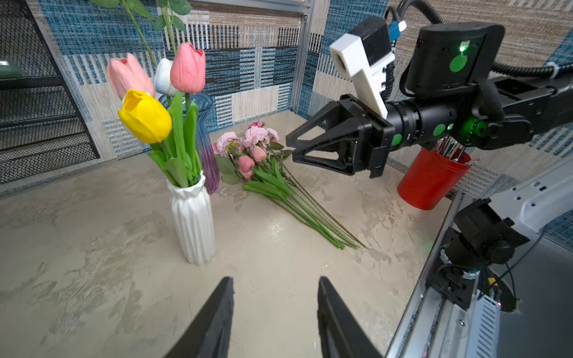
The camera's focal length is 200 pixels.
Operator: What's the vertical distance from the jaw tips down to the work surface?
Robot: 11.1 inches
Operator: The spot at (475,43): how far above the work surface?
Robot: 14.7 inches
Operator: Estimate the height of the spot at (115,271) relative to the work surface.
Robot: 0.0 inches
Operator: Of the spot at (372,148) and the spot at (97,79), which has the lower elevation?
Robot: the spot at (97,79)
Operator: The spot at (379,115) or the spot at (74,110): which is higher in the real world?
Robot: the spot at (379,115)
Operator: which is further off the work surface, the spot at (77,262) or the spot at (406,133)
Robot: the spot at (406,133)
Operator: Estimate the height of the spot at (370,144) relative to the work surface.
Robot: 10.7 inches
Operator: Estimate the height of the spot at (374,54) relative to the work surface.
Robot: 13.9 inches
